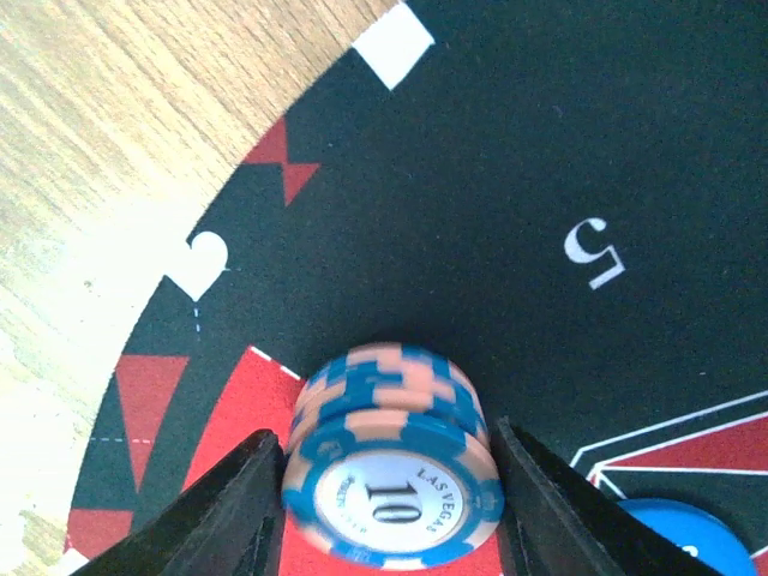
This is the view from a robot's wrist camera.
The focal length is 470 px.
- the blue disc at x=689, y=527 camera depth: 10.3 centimeters
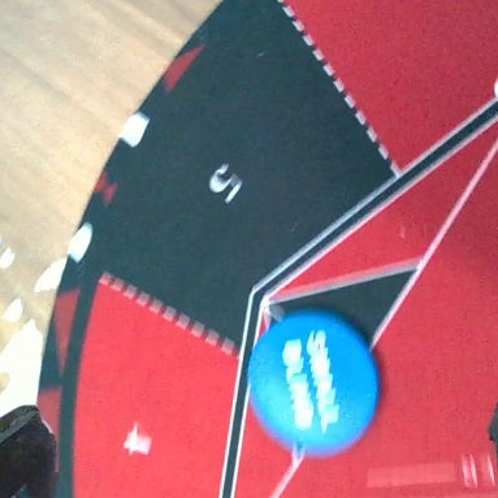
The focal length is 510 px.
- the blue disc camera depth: 17.7 centimeters
